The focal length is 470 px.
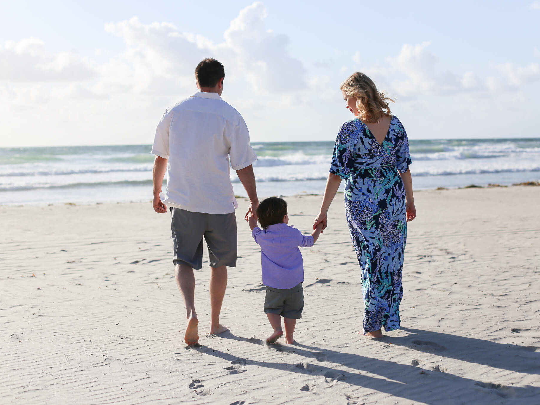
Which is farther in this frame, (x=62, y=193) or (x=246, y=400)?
(x=62, y=193)

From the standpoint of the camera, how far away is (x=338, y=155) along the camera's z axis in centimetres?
324

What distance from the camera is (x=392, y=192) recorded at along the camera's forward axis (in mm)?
3244

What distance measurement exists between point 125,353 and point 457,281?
3363 mm

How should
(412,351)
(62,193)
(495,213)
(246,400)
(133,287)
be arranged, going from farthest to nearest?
1. (62,193)
2. (495,213)
3. (133,287)
4. (412,351)
5. (246,400)

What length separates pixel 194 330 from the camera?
10.5 ft

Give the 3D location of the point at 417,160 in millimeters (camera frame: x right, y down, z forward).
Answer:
(9543, -2730, 30103)

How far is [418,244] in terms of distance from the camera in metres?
6.79

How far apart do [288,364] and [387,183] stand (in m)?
1.38

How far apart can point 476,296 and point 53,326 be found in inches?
145

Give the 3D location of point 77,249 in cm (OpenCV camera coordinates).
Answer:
(-279, 68, 679)

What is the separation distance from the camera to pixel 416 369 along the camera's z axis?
9.34 feet

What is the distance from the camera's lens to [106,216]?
9961 millimetres

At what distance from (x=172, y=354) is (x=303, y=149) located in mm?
37647

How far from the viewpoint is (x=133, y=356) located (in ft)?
10.4

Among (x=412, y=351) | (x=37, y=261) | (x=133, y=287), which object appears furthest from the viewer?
(x=37, y=261)

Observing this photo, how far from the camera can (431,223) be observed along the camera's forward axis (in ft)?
27.9

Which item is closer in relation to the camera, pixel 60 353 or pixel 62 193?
pixel 60 353

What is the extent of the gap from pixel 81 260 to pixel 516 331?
16.7 feet

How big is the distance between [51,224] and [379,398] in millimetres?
7983

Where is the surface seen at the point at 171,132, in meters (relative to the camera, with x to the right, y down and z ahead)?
(-0.68, -0.49, 3.22)

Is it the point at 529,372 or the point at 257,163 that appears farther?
the point at 257,163

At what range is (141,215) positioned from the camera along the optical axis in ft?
33.0
